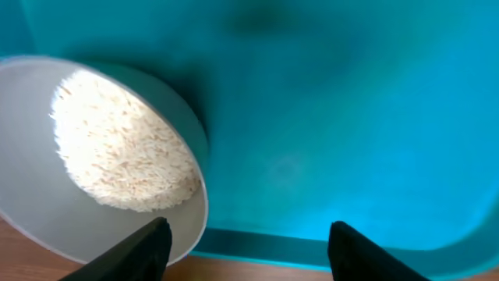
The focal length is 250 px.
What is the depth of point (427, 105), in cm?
13.6
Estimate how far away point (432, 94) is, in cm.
13.3
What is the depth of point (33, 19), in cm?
13.8
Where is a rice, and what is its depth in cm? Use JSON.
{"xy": [123, 152], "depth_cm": 15.3}
